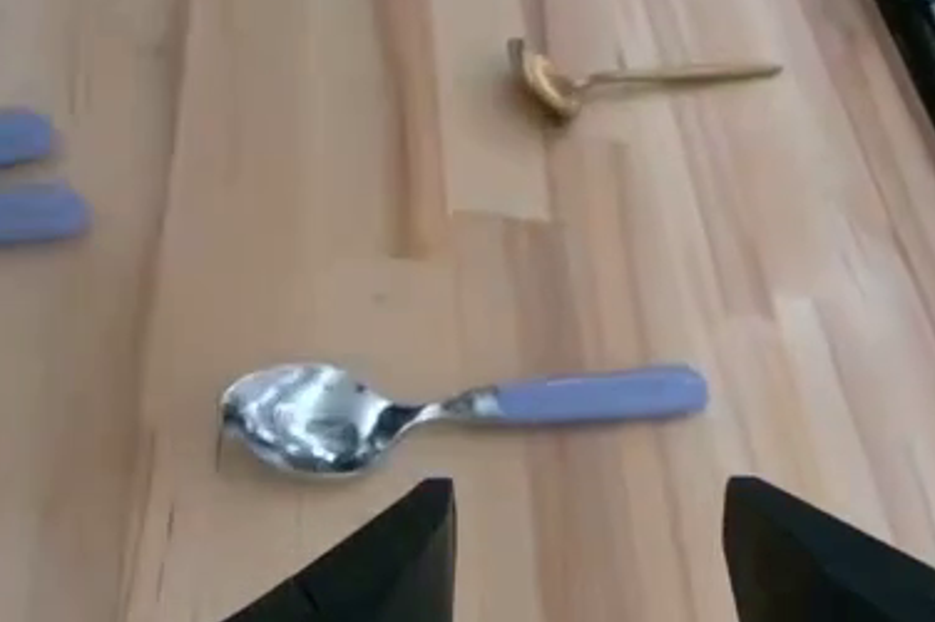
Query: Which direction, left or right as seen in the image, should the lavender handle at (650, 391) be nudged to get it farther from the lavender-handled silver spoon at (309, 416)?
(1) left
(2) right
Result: 2
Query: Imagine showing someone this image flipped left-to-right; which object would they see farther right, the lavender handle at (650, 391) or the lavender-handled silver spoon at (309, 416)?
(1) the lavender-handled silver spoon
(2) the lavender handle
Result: 1
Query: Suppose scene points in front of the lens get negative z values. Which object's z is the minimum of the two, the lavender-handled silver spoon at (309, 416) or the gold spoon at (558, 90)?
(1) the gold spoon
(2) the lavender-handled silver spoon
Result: 1
